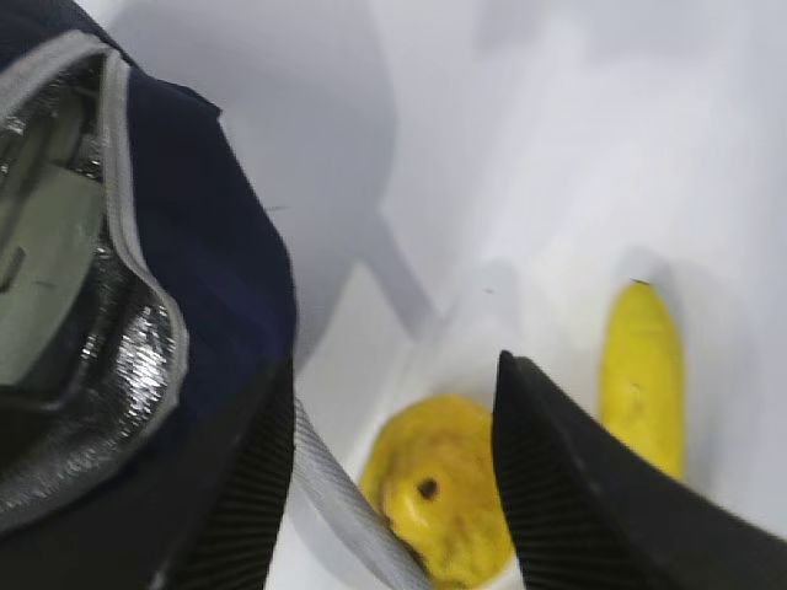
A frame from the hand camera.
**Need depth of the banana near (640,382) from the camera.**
About 8.7 inches.

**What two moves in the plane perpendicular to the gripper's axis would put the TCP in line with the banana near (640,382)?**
3.6 inches right, 2.1 inches down.

